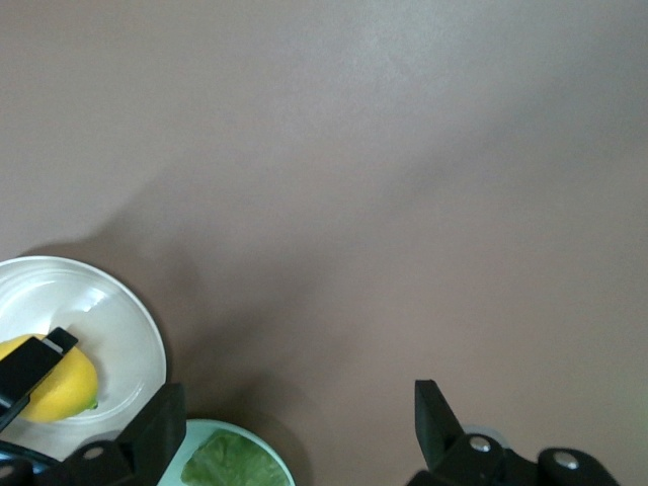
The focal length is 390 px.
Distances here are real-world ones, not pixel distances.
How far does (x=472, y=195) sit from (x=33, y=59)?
371 mm

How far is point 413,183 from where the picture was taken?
0.335 m

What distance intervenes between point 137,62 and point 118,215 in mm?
124

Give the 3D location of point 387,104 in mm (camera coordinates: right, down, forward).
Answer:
(50, -115, 322)

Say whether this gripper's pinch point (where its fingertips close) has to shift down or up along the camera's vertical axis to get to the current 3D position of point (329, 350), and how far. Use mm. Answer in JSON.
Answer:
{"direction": "down", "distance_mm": 39}

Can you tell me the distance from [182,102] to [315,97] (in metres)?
0.107

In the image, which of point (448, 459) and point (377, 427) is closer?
point (448, 459)

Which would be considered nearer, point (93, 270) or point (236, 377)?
point (93, 270)

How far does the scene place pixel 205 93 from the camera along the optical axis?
31.4cm

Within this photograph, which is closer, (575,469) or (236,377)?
(575,469)

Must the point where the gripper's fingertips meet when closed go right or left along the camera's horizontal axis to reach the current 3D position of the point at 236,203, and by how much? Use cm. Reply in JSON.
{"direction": "left", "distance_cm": 6.5}

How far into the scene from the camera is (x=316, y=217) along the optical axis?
337 millimetres

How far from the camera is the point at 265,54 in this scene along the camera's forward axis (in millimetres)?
311

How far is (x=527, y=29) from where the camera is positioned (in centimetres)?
31.6

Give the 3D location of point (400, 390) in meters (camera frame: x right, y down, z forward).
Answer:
(0.071, 0.140, 0.375)

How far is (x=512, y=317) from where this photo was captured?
36.2 cm

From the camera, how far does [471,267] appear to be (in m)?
0.351

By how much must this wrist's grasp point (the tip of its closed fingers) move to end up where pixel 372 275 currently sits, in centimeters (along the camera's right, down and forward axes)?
(5.1, -3.2, 18.6)

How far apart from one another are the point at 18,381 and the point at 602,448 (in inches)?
20.54

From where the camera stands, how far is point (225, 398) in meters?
0.368

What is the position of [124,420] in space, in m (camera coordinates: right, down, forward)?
(-0.189, 0.164, 0.362)

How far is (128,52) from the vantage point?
30.6cm

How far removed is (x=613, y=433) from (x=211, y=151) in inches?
18.55

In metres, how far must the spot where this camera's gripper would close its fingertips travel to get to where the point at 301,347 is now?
0.202

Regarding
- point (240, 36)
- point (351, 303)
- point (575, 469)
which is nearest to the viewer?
point (575, 469)

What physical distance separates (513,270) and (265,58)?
28.1cm

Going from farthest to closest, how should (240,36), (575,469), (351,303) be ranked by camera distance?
(351,303), (240,36), (575,469)
